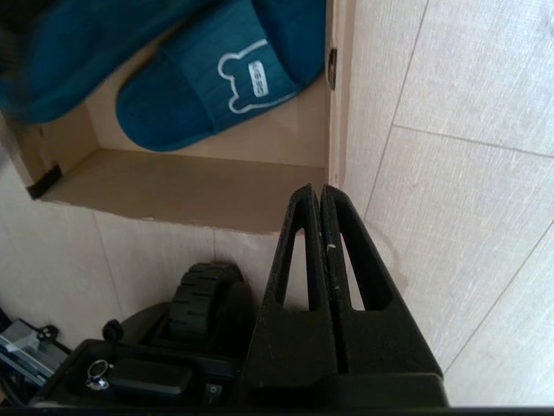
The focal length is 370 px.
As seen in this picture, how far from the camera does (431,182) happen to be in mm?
409

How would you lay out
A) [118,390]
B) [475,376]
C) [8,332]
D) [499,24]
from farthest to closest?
1. [8,332]
2. [475,376]
3. [118,390]
4. [499,24]

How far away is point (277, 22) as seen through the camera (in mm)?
317

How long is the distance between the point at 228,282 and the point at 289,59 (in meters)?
0.320

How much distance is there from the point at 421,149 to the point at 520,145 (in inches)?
3.65

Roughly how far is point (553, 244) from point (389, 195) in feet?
0.630

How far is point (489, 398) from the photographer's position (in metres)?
0.603

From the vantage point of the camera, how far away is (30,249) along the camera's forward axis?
70.6cm

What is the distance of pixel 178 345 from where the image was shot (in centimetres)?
46.0

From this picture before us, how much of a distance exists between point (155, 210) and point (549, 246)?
440 mm

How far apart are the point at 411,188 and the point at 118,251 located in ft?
1.590

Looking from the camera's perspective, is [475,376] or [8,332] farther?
[8,332]

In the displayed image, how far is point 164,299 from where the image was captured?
2.261ft

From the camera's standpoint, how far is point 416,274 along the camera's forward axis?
0.492 m

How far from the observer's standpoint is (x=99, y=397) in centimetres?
41.1

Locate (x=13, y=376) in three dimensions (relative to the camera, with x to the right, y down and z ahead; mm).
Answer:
(-632, 404, 909)

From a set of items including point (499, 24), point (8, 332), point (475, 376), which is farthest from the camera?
point (8, 332)

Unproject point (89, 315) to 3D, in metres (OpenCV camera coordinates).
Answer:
(-0.396, 0.226, 0.798)

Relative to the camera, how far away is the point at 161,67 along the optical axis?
373mm

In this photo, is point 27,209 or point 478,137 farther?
point 27,209

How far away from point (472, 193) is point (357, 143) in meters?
0.138

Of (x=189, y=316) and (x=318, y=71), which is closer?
(x=318, y=71)

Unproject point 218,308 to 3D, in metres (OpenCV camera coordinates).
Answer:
(-0.078, 0.134, 0.503)
